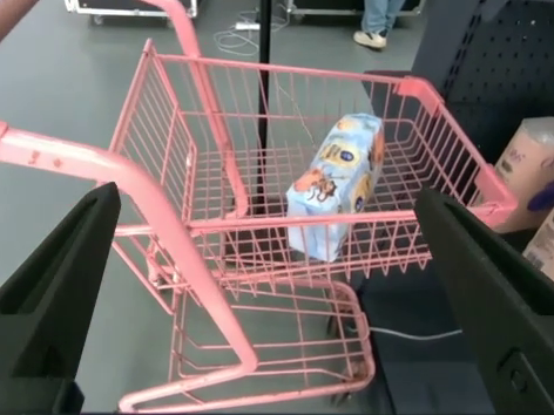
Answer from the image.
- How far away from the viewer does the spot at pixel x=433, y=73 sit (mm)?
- 698 mm.
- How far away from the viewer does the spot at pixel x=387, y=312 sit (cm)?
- 102.6 cm.
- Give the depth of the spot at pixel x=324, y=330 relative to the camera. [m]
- 1.085 m.
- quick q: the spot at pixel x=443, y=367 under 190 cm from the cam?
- Yes.
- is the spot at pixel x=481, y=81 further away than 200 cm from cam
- No.
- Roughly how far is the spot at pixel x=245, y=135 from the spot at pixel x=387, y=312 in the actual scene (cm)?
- 102.2 cm.
